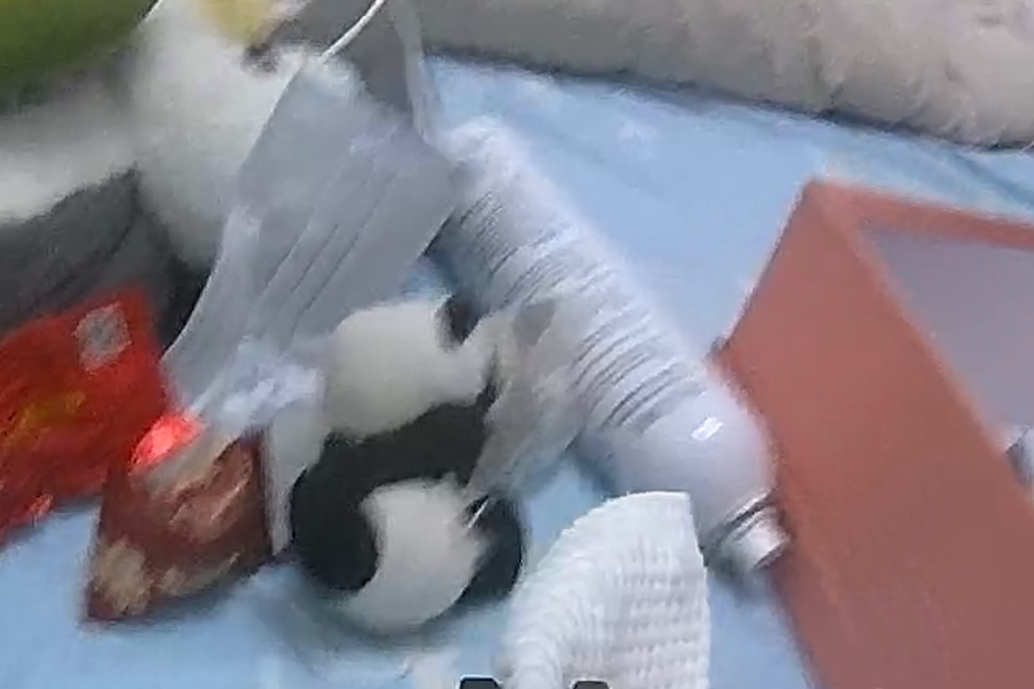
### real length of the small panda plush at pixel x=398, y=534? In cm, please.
That's around 10.2 cm.

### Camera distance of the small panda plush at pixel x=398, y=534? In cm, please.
Maybe 35.8 cm.

